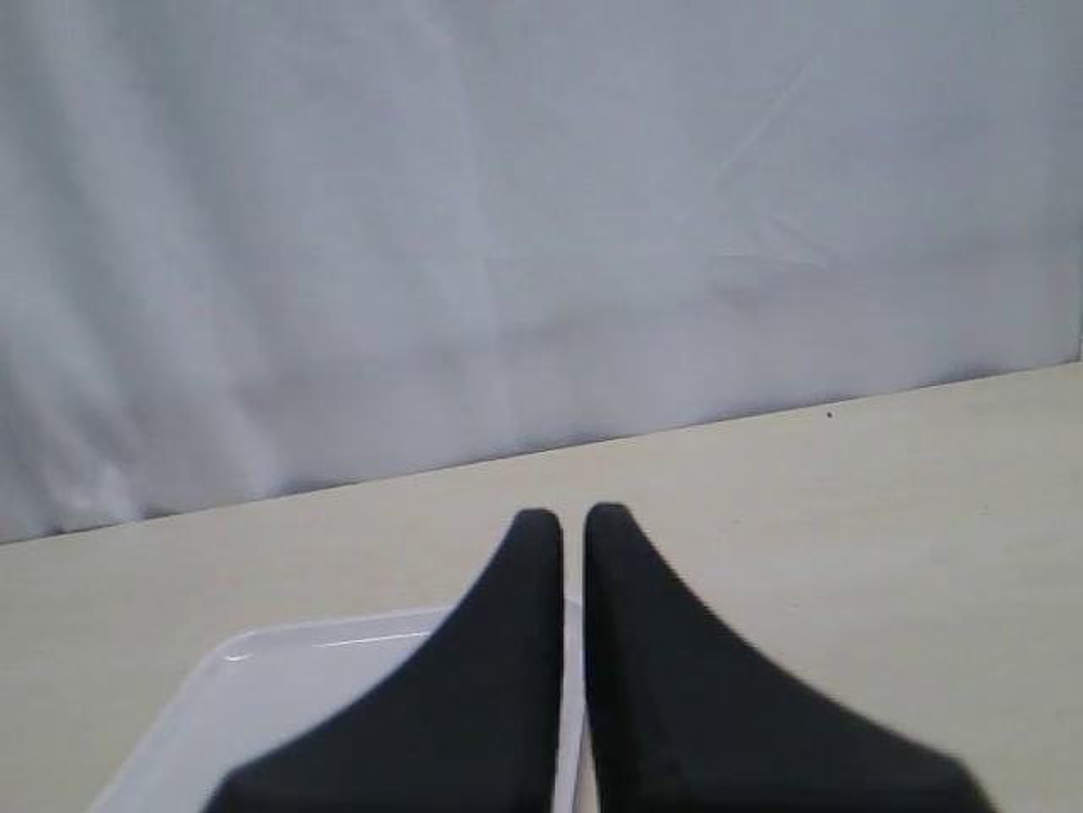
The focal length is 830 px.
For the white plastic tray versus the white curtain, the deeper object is the white curtain.
